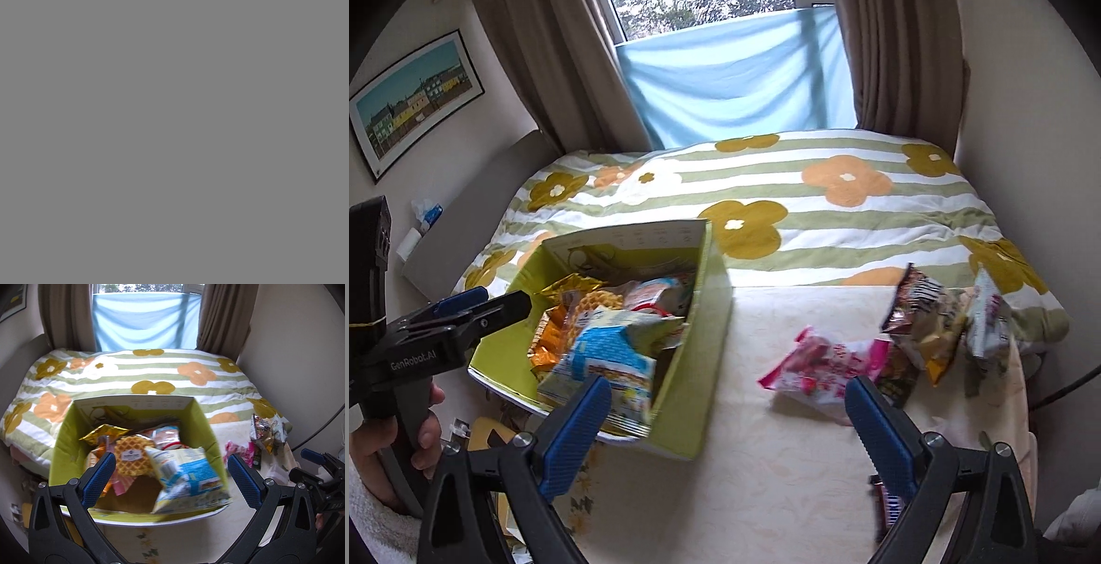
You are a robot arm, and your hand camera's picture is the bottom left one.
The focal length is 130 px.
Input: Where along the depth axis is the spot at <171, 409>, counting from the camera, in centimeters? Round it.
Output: approximately 33 cm
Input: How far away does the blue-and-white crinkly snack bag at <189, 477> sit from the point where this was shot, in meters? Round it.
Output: approximately 0.16 m
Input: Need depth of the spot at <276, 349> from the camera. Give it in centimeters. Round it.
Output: approximately 74 cm
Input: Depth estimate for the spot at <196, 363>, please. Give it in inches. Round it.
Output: approximately 40 in
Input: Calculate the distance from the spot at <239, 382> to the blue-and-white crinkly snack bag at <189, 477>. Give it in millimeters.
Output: approximately 996 mm
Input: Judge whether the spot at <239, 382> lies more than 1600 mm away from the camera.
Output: nope
